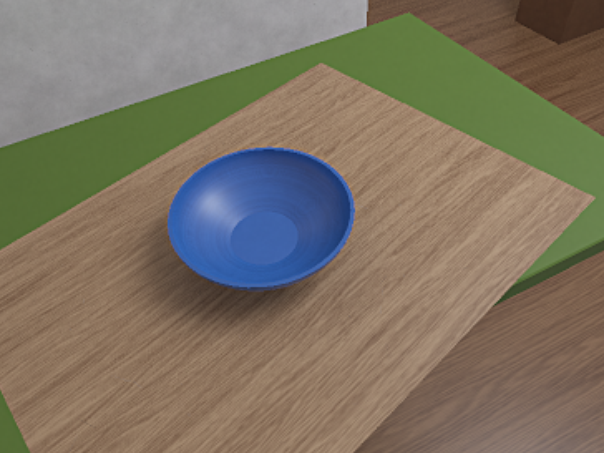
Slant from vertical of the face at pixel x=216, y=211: 60°
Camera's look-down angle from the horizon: 50°
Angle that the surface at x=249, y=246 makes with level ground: 0°
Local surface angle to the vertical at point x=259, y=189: 60°
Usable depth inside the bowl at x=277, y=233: 1.9 in
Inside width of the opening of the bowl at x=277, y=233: 7.7 in
